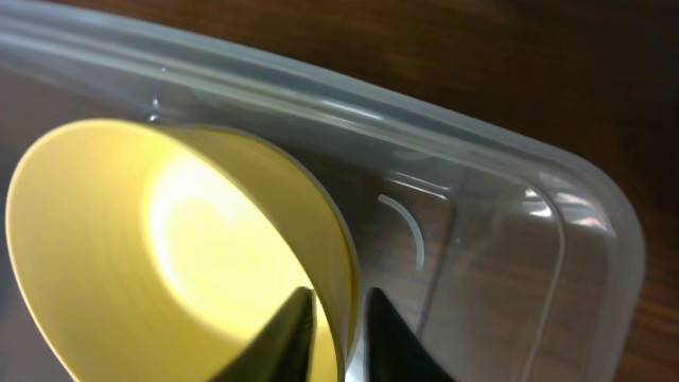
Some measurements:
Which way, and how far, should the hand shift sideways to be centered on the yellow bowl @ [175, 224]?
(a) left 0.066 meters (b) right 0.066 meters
a
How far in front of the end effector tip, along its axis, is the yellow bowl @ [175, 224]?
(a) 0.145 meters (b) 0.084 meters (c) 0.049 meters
c
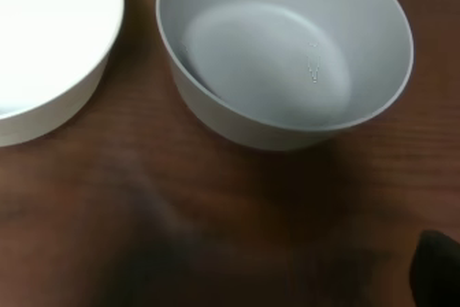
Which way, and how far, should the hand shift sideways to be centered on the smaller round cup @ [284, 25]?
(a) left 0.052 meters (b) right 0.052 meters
b
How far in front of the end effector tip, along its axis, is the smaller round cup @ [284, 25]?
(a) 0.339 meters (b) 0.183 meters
b
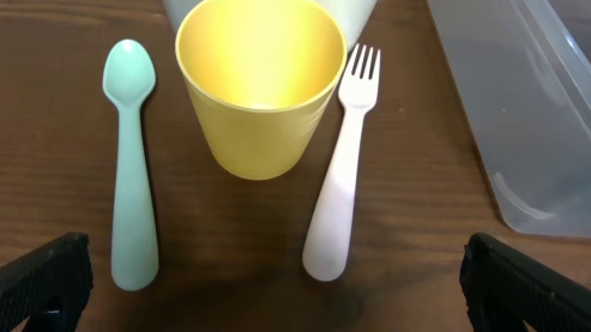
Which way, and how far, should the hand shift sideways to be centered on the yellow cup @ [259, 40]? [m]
Left 0.006 meters.
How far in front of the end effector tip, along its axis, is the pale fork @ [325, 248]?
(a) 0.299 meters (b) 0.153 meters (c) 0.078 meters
c
